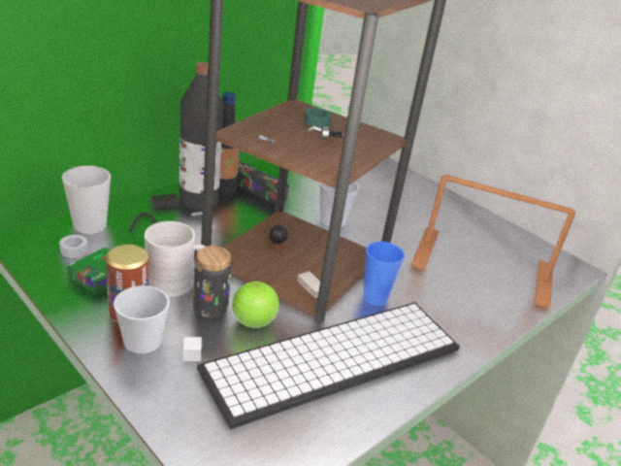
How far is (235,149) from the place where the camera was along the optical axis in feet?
4.690

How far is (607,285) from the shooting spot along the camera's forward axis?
1.406 metres

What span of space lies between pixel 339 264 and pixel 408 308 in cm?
17.8

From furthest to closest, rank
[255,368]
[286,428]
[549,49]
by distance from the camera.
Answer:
[549,49] → [255,368] → [286,428]

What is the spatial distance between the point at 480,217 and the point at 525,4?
19.18 inches

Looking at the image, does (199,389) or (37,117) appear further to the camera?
(37,117)

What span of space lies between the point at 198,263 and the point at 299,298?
21.2 cm

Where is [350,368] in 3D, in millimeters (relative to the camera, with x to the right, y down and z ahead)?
(65, 217, 1023)

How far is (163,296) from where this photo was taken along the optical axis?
1023mm

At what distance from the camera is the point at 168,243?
3.861 ft

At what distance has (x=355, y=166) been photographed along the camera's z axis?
106.2 centimetres

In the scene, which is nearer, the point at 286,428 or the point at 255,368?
the point at 286,428

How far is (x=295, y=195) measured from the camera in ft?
4.971

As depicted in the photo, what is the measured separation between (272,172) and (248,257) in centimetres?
39.7

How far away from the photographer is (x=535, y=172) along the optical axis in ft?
4.768

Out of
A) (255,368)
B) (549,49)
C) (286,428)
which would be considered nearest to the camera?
(286,428)

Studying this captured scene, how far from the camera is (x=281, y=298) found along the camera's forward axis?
1.171 meters

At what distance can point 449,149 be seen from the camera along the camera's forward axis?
5.277 feet

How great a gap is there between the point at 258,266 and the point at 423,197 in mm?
541

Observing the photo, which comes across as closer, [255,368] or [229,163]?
[255,368]

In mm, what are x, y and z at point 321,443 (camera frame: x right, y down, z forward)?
(16, 301, 912)

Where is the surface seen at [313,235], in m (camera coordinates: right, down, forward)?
(0.007, 0.005, 1.359)

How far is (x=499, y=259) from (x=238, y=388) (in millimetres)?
698
